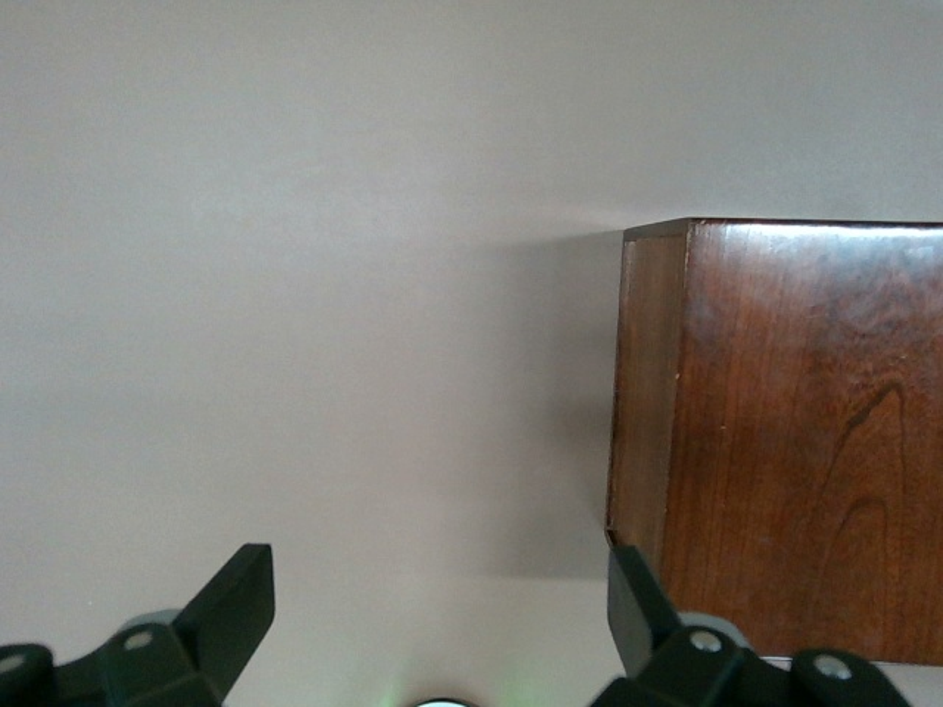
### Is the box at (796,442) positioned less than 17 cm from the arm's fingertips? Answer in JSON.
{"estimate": false}

